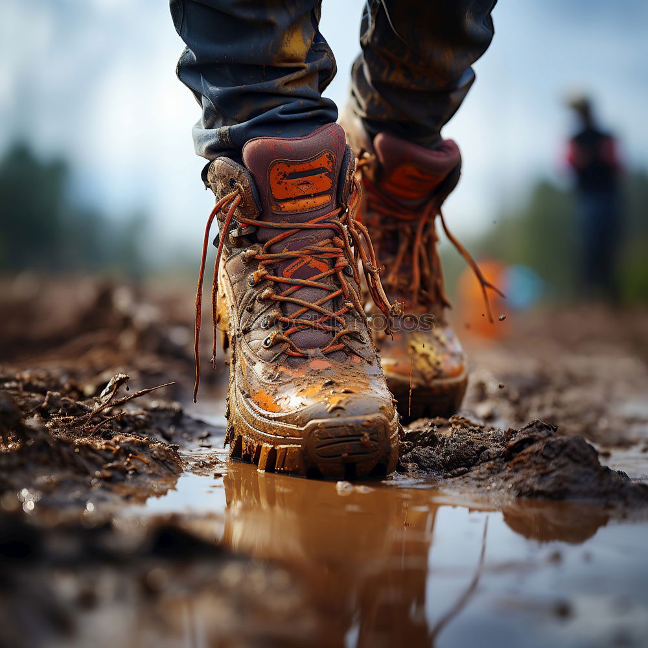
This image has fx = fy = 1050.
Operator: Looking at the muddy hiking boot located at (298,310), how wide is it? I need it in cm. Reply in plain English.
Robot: Around 13.1 cm, I'd say.
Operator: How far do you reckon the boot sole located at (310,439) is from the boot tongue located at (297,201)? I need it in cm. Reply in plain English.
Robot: Just about 17.3 cm.
